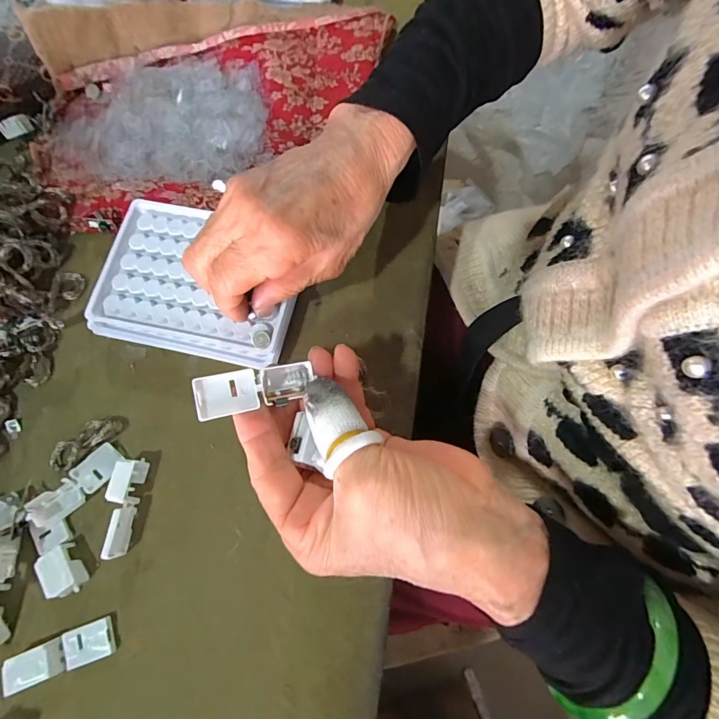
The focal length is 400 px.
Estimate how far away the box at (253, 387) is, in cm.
19.1
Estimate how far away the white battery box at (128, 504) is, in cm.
24.3
